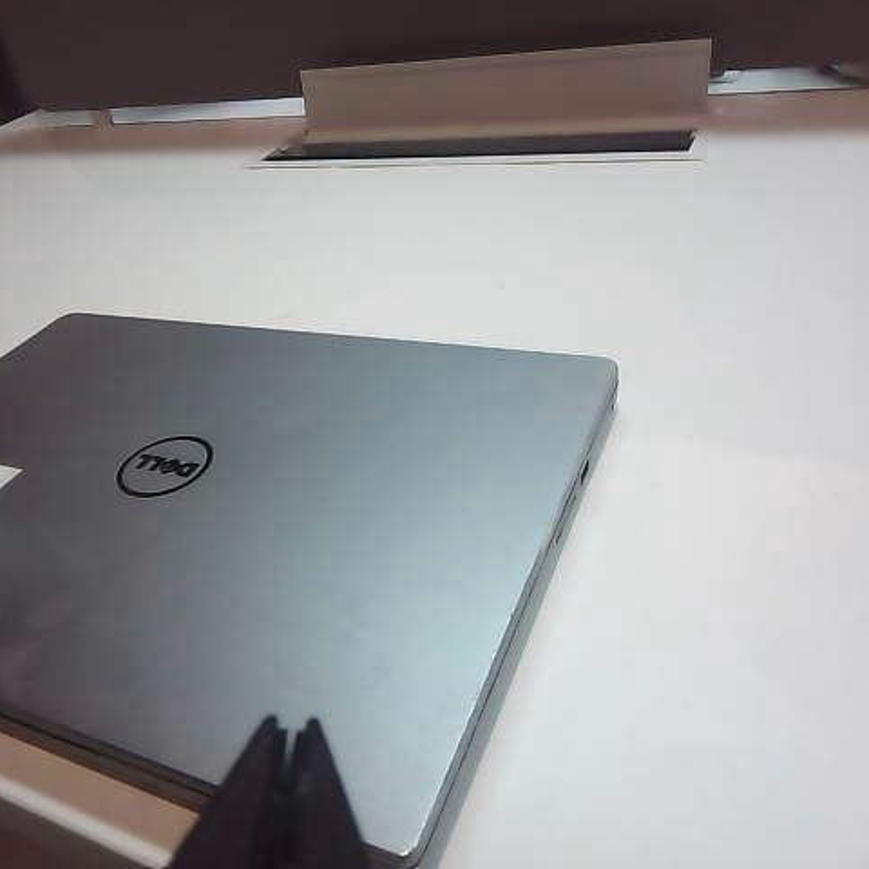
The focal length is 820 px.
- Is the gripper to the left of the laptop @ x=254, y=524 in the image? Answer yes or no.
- no
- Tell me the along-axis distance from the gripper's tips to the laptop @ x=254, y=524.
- 17.2 cm.
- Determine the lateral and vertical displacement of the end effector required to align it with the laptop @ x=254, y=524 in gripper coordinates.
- 3.7 cm to the left, 10.1 cm down.
